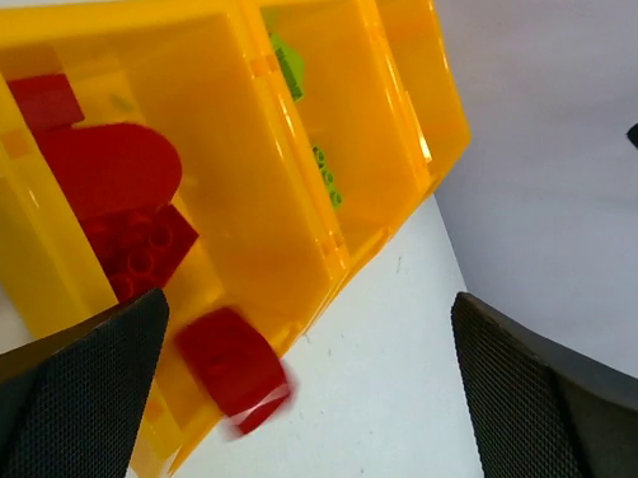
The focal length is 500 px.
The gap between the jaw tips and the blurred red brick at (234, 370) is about 7.0 cm.
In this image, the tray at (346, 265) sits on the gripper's right.
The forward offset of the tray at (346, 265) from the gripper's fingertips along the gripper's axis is 6.7 cm.
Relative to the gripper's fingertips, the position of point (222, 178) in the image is higher.
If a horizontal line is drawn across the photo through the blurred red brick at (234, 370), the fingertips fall above it.
